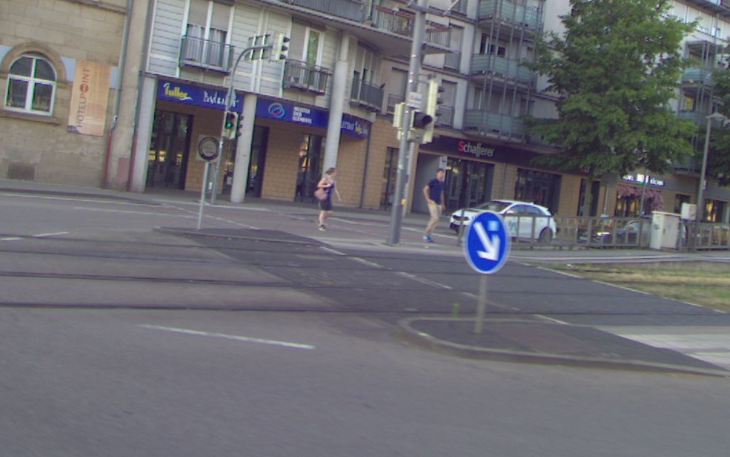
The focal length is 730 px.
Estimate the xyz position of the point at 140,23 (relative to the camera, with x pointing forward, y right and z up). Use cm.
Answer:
(2374, -737, 647)

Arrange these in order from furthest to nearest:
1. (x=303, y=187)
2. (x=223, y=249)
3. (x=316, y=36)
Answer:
1. (x=303, y=187)
2. (x=316, y=36)
3. (x=223, y=249)

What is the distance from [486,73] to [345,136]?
8.17m

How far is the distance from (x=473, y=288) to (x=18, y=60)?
17.2m

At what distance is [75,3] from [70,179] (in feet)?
17.3

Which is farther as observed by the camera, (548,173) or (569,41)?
(548,173)

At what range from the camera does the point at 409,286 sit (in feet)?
35.7

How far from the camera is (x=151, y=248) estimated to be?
11.6 metres

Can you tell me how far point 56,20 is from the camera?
2236 cm

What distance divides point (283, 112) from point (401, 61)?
924 cm

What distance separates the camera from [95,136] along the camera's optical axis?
2348 centimetres

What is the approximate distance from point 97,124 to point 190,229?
9.66 metres

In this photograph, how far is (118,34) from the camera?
23.4 meters

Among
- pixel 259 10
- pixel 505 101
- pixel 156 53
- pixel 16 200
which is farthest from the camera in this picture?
pixel 505 101

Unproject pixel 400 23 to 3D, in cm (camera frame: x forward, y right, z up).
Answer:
(2884, 143, 792)

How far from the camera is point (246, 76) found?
26.3 metres

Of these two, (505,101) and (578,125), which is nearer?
(578,125)

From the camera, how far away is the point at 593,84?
113 feet

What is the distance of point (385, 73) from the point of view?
3438 cm

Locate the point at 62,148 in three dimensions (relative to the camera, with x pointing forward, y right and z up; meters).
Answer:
(23.00, -9.45, 2.45)

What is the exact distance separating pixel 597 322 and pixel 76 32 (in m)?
19.1

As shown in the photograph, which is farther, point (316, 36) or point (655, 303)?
point (316, 36)

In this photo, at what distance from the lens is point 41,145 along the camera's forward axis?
2264 cm
